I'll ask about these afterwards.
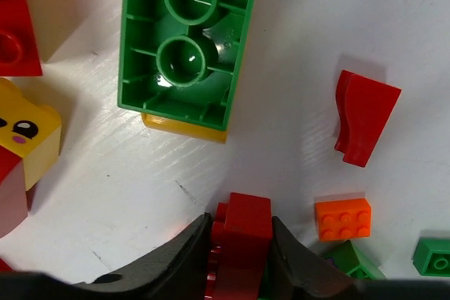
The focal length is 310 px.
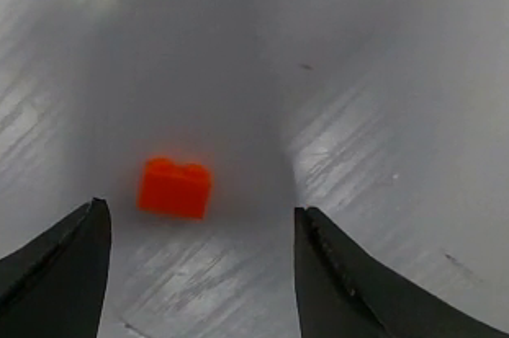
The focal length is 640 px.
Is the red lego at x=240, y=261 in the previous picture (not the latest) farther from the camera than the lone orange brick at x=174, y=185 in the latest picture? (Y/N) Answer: N
